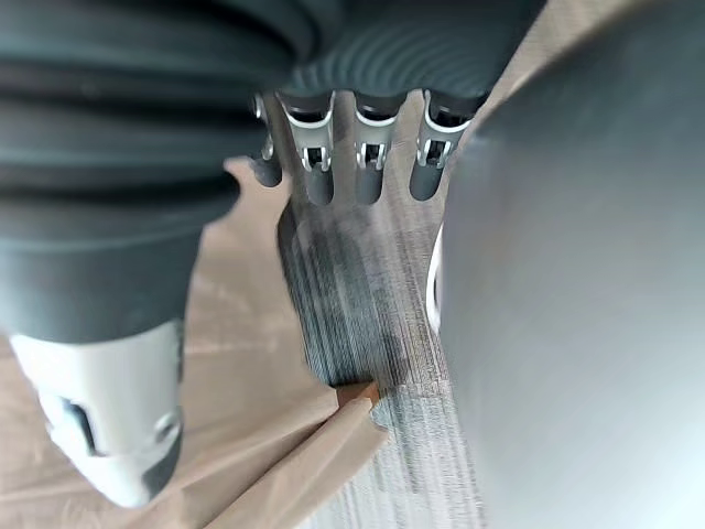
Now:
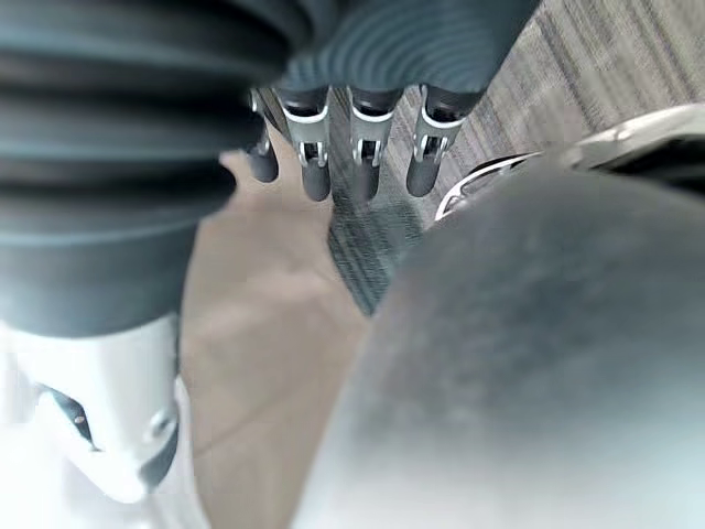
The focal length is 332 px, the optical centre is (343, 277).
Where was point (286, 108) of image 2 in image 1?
on the gripper
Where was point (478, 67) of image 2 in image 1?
on the gripper
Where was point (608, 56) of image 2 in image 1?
hidden
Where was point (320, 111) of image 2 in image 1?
on the gripper
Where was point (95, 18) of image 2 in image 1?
on the gripper
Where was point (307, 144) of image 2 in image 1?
on the gripper
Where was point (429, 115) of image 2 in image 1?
on the gripper
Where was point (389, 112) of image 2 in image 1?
on the gripper
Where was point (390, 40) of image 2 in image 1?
on the gripper
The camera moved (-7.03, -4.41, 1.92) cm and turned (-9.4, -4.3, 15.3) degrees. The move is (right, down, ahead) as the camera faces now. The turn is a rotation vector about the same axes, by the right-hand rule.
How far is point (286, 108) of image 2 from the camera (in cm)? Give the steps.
Match in image 1: it moves with the camera, so can't triangulate
Depth: about 11.7 cm
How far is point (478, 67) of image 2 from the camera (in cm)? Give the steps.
Match in image 1: it moves with the camera, so can't triangulate
Depth: about 7.7 cm
